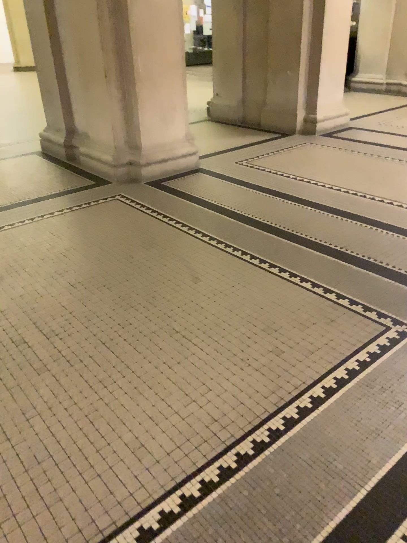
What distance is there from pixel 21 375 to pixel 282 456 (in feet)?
3.76

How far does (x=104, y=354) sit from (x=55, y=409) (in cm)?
35

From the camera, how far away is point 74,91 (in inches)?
191

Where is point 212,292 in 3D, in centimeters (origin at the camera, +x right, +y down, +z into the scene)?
(5, 15, 248)

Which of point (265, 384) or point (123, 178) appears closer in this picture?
point (265, 384)

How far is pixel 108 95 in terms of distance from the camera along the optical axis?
160 inches

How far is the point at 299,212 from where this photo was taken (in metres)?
3.46

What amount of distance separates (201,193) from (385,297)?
203 centimetres

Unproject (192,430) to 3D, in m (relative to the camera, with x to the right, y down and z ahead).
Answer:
(-0.04, 0.60, 1.63)

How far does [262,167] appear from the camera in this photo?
178 inches

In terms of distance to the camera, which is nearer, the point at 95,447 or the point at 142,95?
the point at 95,447

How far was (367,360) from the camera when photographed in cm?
193

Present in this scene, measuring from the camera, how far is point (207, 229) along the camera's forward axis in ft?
10.7

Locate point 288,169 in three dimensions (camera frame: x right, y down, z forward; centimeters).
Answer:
(84, -94, 442)

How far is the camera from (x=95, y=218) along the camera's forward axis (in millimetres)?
3516

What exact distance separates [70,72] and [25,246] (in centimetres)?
255

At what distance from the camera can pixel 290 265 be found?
8.91ft

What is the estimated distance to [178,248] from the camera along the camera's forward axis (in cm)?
299

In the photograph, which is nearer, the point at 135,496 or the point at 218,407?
the point at 135,496

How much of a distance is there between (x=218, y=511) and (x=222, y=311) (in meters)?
1.08

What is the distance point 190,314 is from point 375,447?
3.52 ft

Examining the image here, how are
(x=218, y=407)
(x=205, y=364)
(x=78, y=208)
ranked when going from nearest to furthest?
(x=218, y=407) < (x=205, y=364) < (x=78, y=208)

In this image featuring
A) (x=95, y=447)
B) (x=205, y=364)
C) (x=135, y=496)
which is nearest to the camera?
(x=135, y=496)
